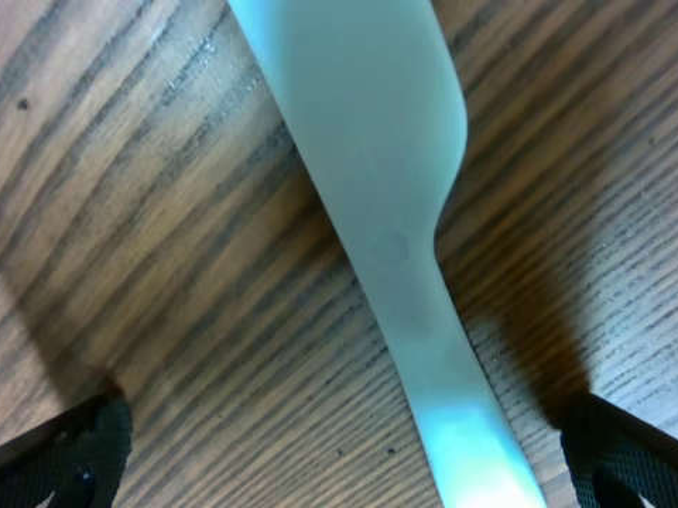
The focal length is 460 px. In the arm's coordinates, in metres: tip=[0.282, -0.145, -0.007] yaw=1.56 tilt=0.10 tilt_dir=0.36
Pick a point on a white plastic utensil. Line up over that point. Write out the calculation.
White plastic utensil: pixel (351, 54)
Going straight down, the gripper lands at: (337, 414)
Gap right in the picture ≈ 0.001 m
Gap up in the picture ≈ 0.070 m
Picture right, in the arm's axes = (cos(yaw), sin(yaw)) = (cos(1.56), sin(1.56)) = (0.011, 1.000)
Picture up, in the arm's axes = (-sin(yaw), cos(yaw)) = (-1.000, 0.011)
Move = gap right * picture right + gap up * picture up = 0.001 * (0.011, 1.000) + 0.070 * (-1.000, 0.011) = (-0.070, 0.002) m
New position = tip + move = (0.282, -0.145) + (-0.070, 0.002) = (0.212, -0.143) m
Distance to move = sqrt((-0.070)^2 + 0.002^2) = 0.070 m
Already lined up (within 0.02 m)? 0.070 >= 0.02, so no
